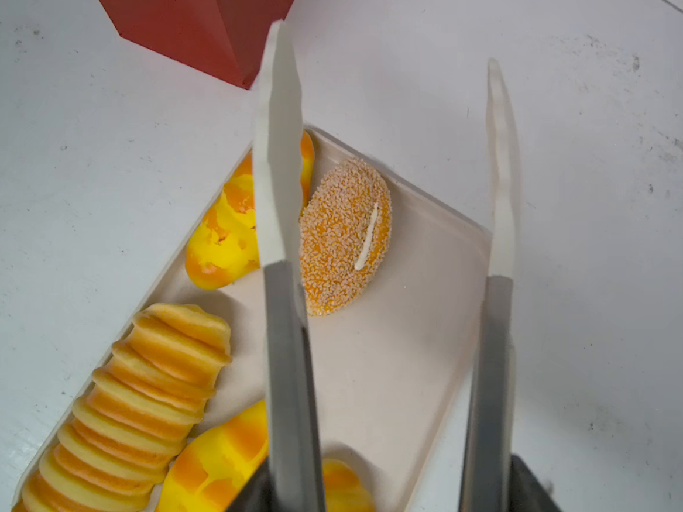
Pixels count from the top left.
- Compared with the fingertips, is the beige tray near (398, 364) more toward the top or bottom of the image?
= top
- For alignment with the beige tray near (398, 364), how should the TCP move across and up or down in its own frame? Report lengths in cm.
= 0.9 right / 11.6 down
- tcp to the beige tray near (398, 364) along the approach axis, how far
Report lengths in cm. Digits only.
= 16.8
